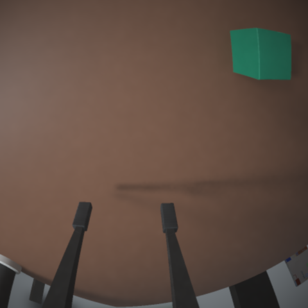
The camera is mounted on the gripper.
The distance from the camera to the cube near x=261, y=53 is 2.6 inches.
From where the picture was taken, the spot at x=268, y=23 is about 3.0 inches away.
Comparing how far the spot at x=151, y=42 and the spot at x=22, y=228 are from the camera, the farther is the spot at x=22, y=228.
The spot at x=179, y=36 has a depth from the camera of 3.3 inches.
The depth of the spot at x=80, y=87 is 3.6 inches.
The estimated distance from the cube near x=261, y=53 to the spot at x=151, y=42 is 2.4 inches.
